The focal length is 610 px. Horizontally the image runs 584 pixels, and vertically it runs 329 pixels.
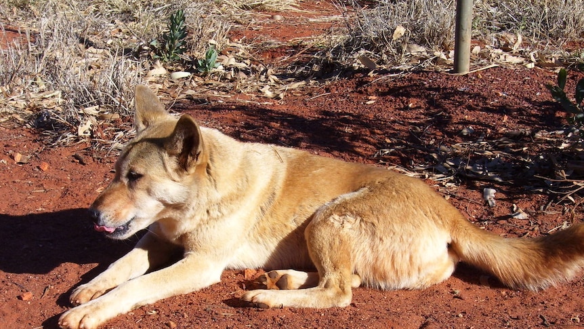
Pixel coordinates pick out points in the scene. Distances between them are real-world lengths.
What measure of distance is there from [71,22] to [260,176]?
6090mm

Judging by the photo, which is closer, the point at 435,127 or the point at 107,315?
the point at 107,315

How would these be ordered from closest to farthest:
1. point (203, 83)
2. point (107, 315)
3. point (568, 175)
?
point (107, 315)
point (568, 175)
point (203, 83)

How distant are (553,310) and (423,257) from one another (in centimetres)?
87

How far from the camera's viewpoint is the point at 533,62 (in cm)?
749

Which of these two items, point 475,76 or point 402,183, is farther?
point 475,76

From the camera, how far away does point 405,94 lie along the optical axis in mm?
7074

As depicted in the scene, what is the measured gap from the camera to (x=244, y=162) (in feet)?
14.7

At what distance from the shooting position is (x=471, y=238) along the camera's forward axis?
407 centimetres

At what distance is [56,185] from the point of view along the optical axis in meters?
5.61

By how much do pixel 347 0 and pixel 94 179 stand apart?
305 inches

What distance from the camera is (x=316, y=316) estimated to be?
12.7 ft

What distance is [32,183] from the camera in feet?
18.5

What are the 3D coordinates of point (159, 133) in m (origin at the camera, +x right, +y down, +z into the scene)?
(-0.91, -0.21, 4.17)

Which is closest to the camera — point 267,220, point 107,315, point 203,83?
point 107,315

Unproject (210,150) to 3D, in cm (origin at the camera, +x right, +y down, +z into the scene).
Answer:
(-56, -10, 420)

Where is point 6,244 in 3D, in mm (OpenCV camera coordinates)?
(-2223, 622, 4734)

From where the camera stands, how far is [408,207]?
424 centimetres

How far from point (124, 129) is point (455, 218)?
12.7 feet

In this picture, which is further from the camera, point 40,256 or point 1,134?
point 1,134

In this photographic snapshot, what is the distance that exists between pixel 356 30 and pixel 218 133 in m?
4.41

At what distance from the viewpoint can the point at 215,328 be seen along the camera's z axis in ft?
12.1

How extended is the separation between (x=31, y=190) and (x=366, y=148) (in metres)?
3.21
